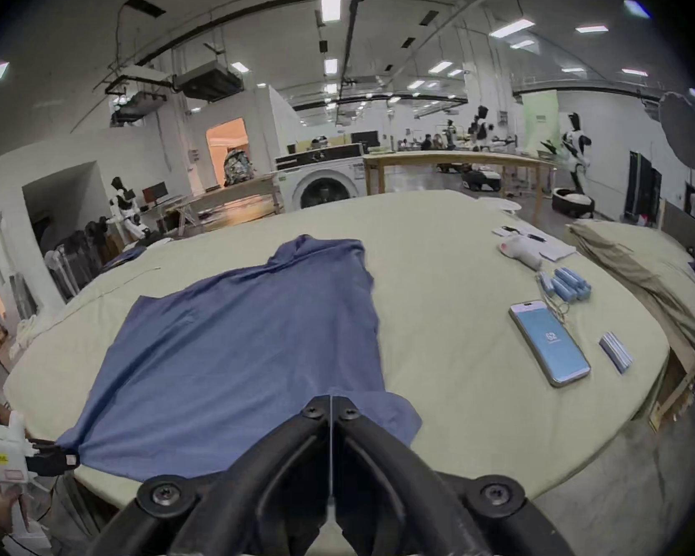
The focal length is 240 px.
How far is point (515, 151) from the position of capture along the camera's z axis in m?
3.743

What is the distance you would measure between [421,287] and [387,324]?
115 millimetres

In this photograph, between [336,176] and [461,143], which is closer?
[336,176]

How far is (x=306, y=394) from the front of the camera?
0.830ft

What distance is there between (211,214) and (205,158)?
5.919ft

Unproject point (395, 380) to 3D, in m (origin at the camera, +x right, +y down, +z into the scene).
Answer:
(0.059, 0.120, 0.260)

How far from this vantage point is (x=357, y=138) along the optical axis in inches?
286.59

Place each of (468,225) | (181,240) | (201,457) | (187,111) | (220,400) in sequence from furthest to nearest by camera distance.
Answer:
1. (187,111)
2. (181,240)
3. (468,225)
4. (220,400)
5. (201,457)

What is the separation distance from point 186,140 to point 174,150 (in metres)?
0.424

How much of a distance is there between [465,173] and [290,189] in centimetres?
360.0

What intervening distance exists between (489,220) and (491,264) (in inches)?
12.75

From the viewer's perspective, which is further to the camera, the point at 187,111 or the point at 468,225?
the point at 187,111

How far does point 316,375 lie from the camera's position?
0.276 metres

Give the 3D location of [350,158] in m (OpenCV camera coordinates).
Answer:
(0.028, -0.796, 1.453)

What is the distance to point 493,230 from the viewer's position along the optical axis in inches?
23.53

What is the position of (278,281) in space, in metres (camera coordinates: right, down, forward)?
(-0.145, 0.008, 0.488)

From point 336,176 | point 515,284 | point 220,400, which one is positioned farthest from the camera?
point 336,176

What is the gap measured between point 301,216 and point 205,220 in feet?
16.611

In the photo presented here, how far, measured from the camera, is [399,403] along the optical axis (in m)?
0.222

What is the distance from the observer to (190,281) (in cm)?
56.8

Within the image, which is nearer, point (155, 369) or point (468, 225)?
point (155, 369)

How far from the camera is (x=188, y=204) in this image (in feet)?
5.041

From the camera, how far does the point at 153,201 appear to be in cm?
400.2
